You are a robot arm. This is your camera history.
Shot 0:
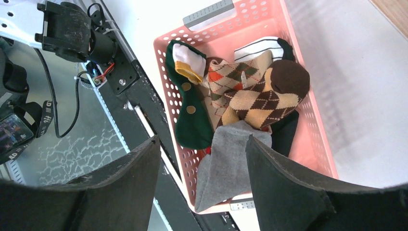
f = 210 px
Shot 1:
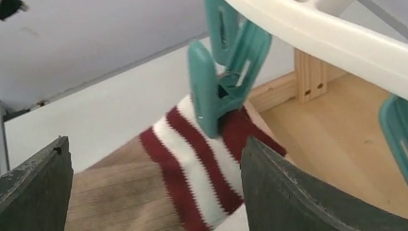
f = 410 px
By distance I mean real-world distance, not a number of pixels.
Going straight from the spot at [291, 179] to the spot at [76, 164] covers 59.3 centimeters.
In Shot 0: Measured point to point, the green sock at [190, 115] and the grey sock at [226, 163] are 10.3 centimeters apart.
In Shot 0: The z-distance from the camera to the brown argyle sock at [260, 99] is 31.4 centimeters.
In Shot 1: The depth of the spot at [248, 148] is 13.9 centimeters.
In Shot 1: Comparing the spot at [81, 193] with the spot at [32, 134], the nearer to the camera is the spot at [81, 193].
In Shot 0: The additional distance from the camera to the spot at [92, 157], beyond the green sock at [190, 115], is 12.1 centimeters.
